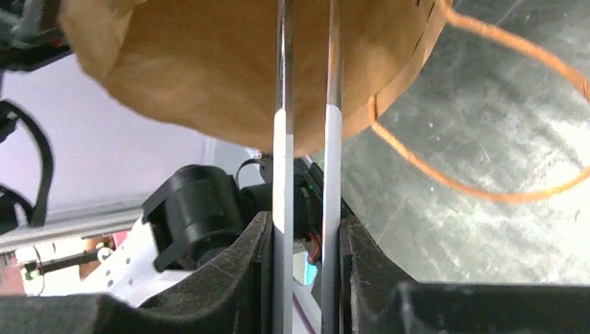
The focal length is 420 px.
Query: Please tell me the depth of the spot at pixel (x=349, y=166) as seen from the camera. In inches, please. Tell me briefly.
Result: Estimated at 14.5 inches.
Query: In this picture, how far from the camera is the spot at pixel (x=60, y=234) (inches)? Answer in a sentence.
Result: I'd say 25.4 inches.
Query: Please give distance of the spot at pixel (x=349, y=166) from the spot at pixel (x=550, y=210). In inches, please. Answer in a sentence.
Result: It's about 7.1 inches.
